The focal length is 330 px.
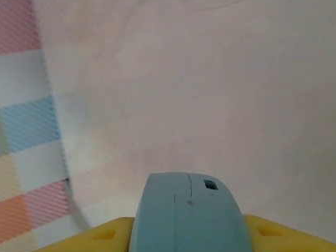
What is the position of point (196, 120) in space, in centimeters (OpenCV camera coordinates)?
(1.6, -0.3, 18.5)

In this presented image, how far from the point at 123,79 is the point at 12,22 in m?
0.367

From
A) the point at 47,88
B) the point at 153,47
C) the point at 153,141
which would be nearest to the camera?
the point at 153,47

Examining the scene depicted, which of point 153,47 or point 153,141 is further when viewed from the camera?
point 153,141

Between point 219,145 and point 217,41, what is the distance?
54 millimetres

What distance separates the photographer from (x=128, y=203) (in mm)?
331

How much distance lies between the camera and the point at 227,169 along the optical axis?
0.172 metres

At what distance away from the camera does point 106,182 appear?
1.247ft

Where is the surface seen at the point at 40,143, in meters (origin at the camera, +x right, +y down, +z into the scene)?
(-0.235, 0.031, 0.614)

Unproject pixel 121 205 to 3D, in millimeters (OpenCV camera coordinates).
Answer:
(-49, 85, 356)

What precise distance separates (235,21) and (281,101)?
0.039m

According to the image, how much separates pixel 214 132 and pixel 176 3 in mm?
71

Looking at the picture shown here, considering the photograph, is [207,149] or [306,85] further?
[207,149]

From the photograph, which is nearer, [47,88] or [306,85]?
[306,85]

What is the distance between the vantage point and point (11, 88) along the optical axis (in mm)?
555

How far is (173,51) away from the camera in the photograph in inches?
7.25

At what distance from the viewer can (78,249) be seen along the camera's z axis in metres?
0.073

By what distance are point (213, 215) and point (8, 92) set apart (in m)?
0.560

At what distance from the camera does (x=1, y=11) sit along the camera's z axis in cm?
51.0

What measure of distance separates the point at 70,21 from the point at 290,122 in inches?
10.85

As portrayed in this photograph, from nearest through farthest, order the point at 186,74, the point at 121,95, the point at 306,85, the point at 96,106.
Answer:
the point at 306,85 < the point at 186,74 < the point at 121,95 < the point at 96,106

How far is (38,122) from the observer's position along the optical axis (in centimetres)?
60.0

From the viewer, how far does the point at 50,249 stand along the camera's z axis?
0.241 feet
